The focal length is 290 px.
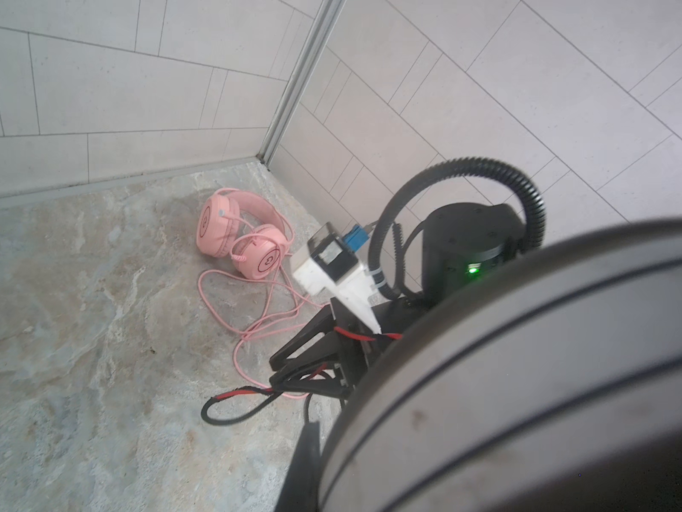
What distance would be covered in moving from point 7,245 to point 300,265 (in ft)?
1.361

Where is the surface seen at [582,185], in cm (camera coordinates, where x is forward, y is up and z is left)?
(58.8, 12.3, -45.6)

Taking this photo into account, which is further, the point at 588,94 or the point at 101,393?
the point at 588,94

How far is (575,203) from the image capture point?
0.602 metres

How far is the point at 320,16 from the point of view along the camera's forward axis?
2.150 feet

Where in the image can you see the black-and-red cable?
(235, 397)

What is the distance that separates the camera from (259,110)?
0.720 m

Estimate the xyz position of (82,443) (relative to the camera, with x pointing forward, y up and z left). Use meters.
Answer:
(0.267, -0.181, 0.269)

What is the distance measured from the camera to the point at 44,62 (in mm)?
337

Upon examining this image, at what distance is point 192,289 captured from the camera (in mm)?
446

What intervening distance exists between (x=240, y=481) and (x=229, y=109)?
65.4 centimetres

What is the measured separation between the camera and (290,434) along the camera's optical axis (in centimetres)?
39.7

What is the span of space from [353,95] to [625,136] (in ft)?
1.693

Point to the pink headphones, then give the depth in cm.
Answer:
(260,254), 47.4 cm

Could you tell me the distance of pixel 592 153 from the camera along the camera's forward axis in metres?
0.567

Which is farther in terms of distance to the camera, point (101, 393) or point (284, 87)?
point (284, 87)

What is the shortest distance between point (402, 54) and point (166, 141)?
51.5cm

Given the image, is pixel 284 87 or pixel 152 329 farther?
pixel 284 87

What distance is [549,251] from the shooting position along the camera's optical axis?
53mm
